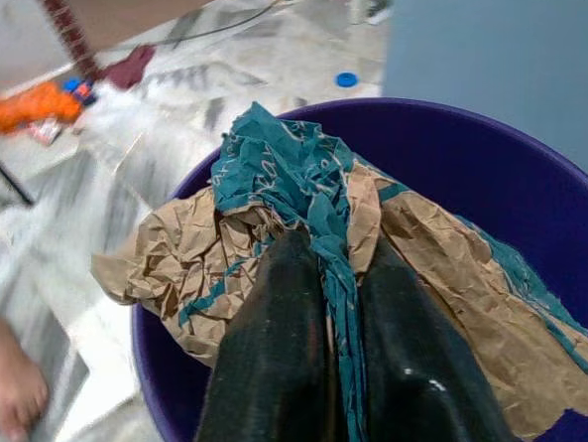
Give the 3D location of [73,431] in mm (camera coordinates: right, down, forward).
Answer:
(-392, 374, 718)

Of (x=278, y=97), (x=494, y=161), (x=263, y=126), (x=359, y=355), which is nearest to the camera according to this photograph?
(x=359, y=355)

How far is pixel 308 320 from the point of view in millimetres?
60

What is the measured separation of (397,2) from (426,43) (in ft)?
0.154

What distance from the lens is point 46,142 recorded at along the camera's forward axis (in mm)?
1247

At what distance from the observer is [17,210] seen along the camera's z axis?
1.089 metres

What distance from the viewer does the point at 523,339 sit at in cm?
9.1

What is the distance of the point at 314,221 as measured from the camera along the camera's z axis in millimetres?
85

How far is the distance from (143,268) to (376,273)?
0.305 feet

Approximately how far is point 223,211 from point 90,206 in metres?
1.081

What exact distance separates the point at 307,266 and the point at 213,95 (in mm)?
1347

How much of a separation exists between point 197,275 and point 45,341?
89.5 cm

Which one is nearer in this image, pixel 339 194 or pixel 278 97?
pixel 339 194

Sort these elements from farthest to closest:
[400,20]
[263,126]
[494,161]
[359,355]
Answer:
[400,20] > [494,161] > [263,126] > [359,355]

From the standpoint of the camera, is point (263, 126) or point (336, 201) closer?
point (336, 201)

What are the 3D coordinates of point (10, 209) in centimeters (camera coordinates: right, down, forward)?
(-77.5, -3.3, 109.4)

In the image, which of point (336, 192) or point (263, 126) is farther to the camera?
point (263, 126)

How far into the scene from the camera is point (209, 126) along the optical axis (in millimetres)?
1223

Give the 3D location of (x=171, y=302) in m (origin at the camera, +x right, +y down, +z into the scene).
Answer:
(-0.036, 0.024, 0.119)

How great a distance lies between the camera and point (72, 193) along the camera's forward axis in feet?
3.622

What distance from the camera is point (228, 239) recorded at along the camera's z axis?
0.122 meters

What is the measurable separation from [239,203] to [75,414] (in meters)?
0.813

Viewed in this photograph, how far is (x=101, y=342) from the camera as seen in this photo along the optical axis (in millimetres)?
817
